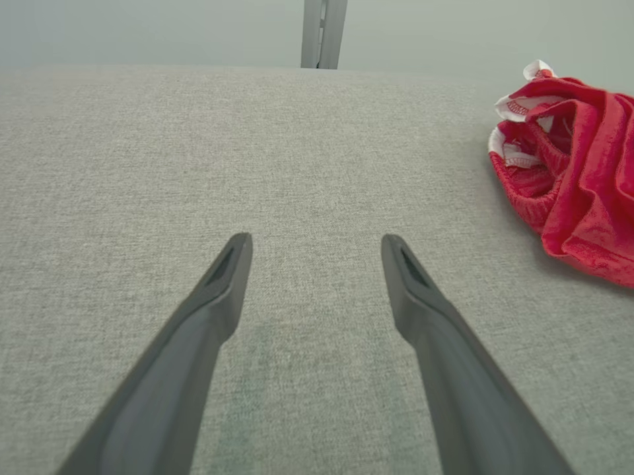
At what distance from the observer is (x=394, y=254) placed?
0.094 meters

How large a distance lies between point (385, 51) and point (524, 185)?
547 millimetres

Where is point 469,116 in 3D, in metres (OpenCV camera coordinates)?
(0.136, -0.107, 0.284)

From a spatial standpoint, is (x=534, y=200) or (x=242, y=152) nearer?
(x=534, y=200)

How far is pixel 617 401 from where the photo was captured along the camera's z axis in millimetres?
137

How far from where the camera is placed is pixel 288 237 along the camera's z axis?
0.552 feet

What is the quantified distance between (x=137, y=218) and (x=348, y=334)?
0.397 feet

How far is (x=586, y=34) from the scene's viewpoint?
2.243 ft

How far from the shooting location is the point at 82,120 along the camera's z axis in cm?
21.9

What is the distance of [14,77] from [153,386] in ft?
1.184

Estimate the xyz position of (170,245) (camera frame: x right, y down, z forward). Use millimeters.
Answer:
(-72, 4, 156)

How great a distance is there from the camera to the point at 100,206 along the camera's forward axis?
0.549 ft

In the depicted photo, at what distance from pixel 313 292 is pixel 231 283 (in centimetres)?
7.0

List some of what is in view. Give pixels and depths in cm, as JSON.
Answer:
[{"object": "garment", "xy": [603, 178], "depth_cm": 16.3}]

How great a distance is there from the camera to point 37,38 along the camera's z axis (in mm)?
482

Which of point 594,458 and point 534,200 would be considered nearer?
point 594,458

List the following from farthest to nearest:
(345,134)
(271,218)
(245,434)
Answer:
(345,134), (271,218), (245,434)

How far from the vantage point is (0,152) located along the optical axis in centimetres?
18.8
